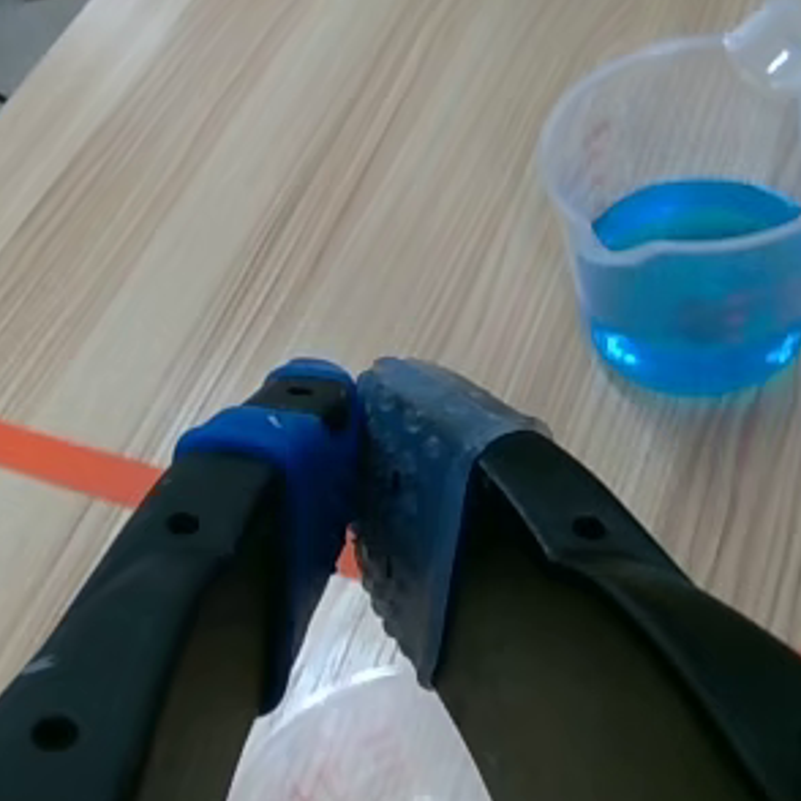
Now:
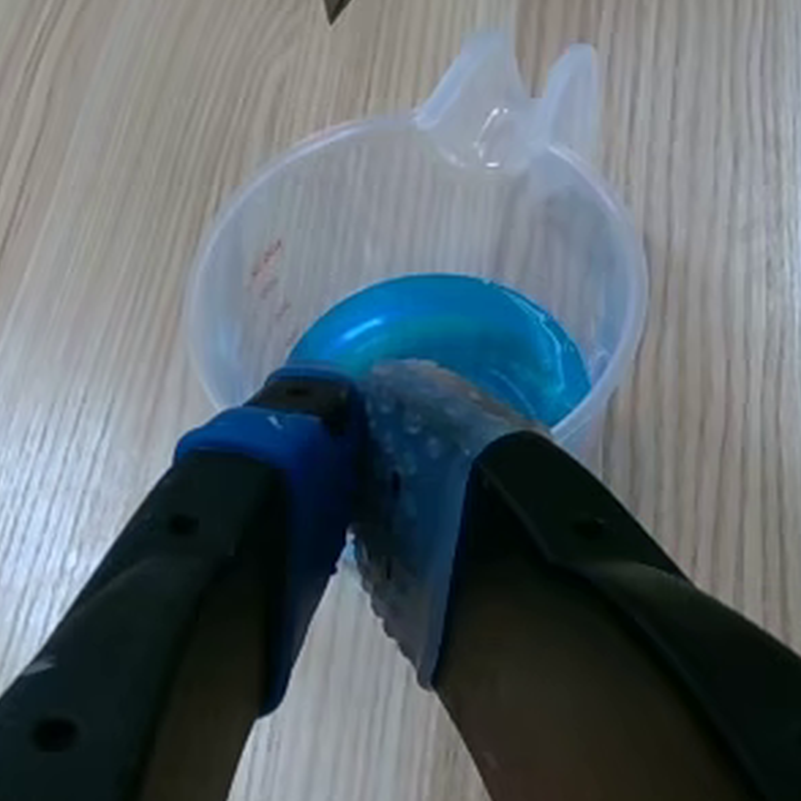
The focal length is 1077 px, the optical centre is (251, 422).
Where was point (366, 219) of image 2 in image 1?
[673, 119]
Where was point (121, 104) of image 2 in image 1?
[477, 68]
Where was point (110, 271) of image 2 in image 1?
[454, 178]
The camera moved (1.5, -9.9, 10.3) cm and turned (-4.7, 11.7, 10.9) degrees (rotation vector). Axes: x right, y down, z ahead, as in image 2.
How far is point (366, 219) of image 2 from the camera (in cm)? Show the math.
Match in image 1: (673, 119)
Lens distortion: small
With the camera's turn undone = (673, 119) rotated by (4.7, -11.7, -10.9) degrees = (374, -13)
Disparity in y = -13 - 219 = -232 px
Pixels from centre = -13 - 422 = -435 px
Depth = (focal length * move down - pixels from centre * move ahead) / disparity = (1077 * (-9.9) - (-435) * 10.3) / (-232) = (-10662.3 - (-4480.5)) / (-232) = -6181.8 / (-232) = 26.6 cm
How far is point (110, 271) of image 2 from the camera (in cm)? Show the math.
Match in image 1: (454, 178)
Lens distortion: small
With the camera's turn undone = (454, 178) rotated by (4.7, -11.7, -10.9) degrees = (176, 74)
Disparity in y = 74 - 271 = -197 px
Pixels from centre = 74 - 422 = -348 px
Depth = (focal length * move down - pixels from centre * move ahead) / disparity = (1077 * (-9.9) - (-348) * 10.3) / (-197) = (-10662.3 - (-3584.4)) / (-197) = -7077.9 / (-197) = 35.9 cm
